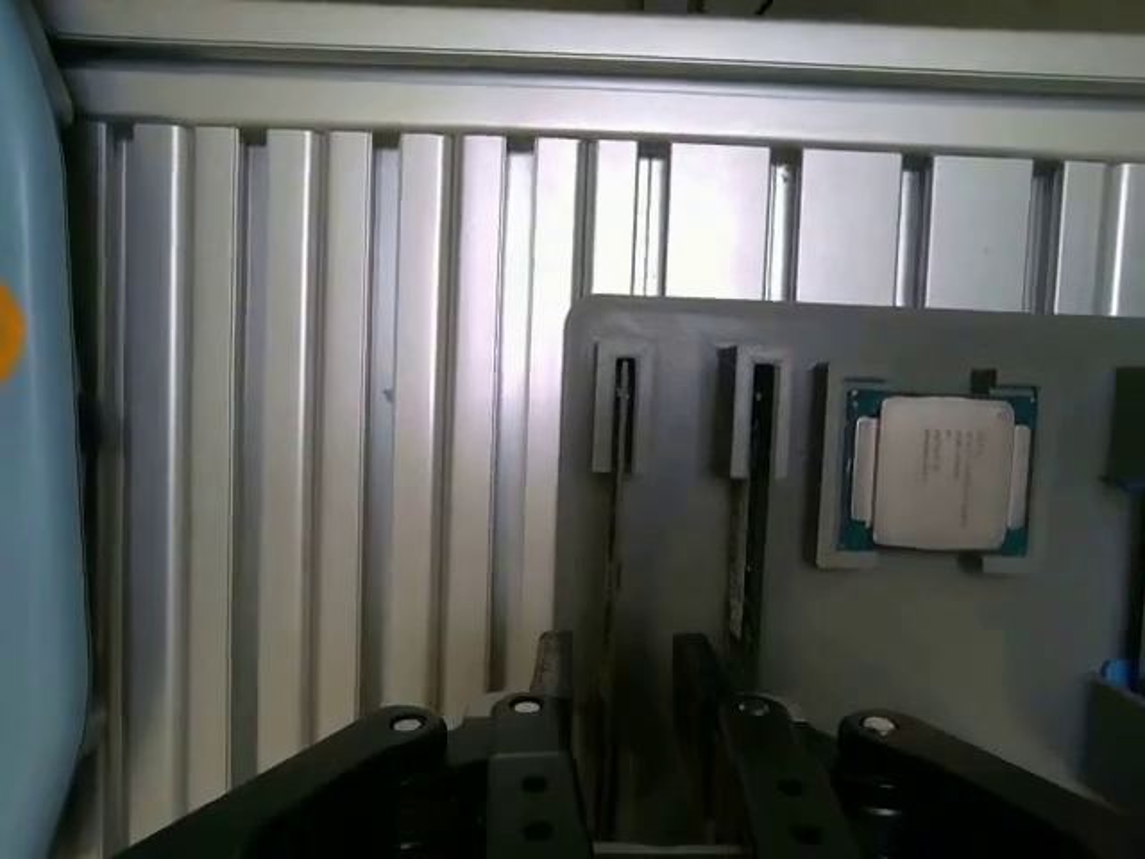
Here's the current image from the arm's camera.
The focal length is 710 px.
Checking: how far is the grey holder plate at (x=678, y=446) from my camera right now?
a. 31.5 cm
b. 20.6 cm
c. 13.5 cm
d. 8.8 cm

b.

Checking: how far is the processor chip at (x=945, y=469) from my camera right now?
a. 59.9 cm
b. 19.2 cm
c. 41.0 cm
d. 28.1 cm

b.

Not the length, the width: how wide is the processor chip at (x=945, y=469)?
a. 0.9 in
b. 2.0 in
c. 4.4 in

b.

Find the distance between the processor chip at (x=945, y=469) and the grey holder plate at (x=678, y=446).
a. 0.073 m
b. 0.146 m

a.

